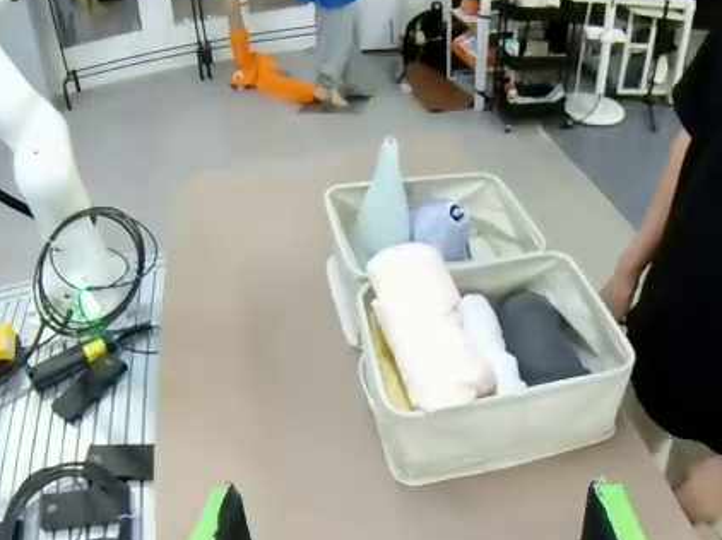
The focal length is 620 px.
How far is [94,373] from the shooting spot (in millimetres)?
1032

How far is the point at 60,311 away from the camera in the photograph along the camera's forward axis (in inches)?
43.50

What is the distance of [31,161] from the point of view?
940 millimetres

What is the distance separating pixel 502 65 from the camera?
3191mm

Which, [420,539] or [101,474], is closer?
[420,539]

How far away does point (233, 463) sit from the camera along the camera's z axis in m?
0.721

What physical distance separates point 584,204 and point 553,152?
483mm

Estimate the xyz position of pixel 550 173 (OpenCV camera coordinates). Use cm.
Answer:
(89.8, -47.3, 287.5)

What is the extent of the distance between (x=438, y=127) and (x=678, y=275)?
2.782 meters

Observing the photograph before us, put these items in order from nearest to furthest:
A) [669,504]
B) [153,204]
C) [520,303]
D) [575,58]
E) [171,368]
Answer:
1. [669,504]
2. [520,303]
3. [171,368]
4. [153,204]
5. [575,58]

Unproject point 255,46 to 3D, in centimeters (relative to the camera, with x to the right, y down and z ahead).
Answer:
(-84.4, -174.7, 464.1)

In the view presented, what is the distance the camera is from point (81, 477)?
2.827 feet

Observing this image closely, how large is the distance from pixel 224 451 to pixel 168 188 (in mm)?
2565

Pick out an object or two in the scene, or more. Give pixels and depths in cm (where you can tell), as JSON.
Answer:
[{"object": "white towel", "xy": [486, 344]}, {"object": "dark grey towel", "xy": [538, 337], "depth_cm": 74.4}]

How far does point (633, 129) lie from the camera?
3.305m

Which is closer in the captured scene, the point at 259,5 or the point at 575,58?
the point at 575,58

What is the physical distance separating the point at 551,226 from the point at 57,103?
3688mm

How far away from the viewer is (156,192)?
307.1 centimetres
